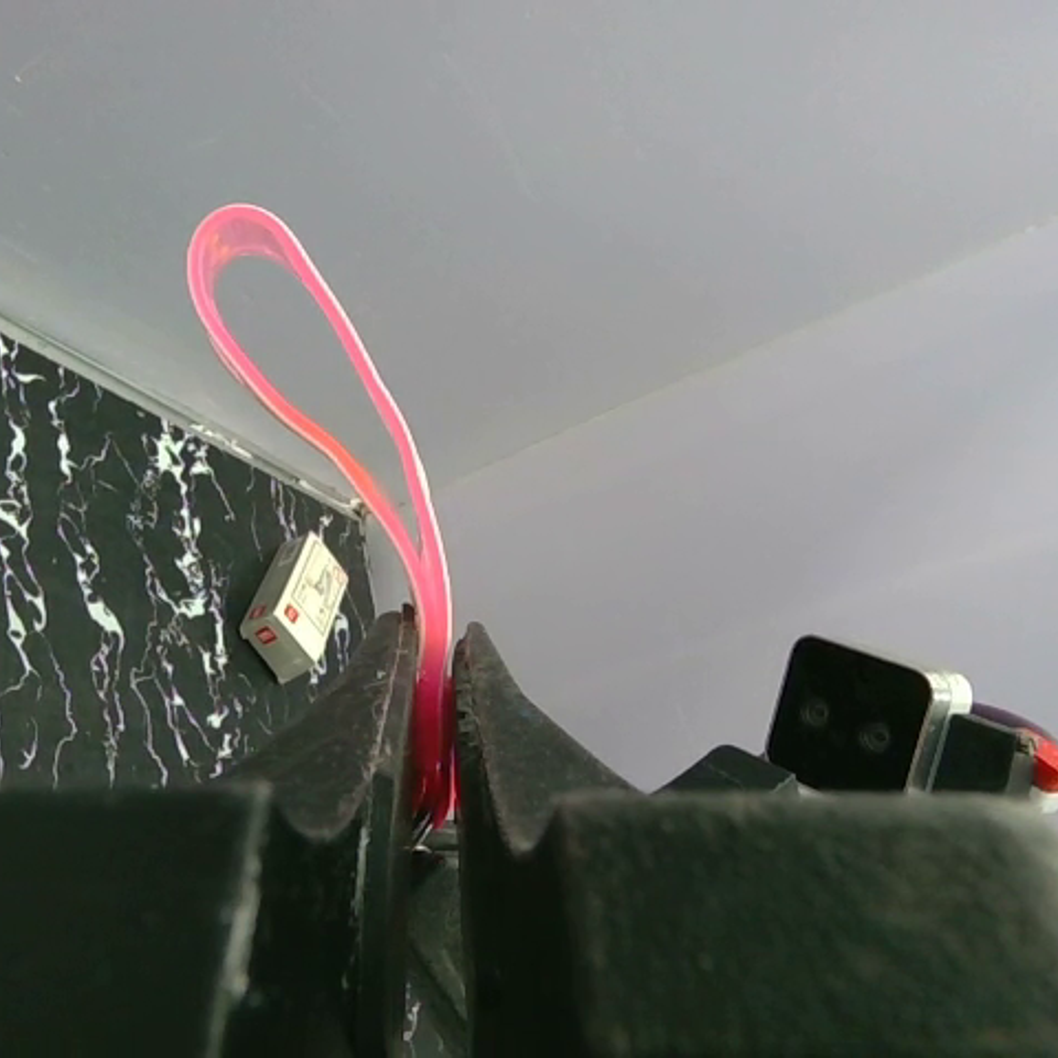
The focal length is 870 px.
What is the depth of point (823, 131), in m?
0.575
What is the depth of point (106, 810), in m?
0.034
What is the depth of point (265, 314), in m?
0.621
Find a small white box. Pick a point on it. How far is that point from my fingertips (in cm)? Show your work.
Where the fingertips would meet: at (434, 643), depth ~ 14.9 cm
Small white box: at (287, 627), depth ~ 61.6 cm
Forward = object depth - fingertip depth = 61.6 - 14.9 = 46.7 cm
Right of the fingertips ~ -11.1 cm
Down from the fingertips ~ 4.8 cm
Distance = sqrt(forward**2 + right**2 + down**2) = sqrt(46.7**2 + (-11.1)**2 + 4.8**2) = 48.2 cm
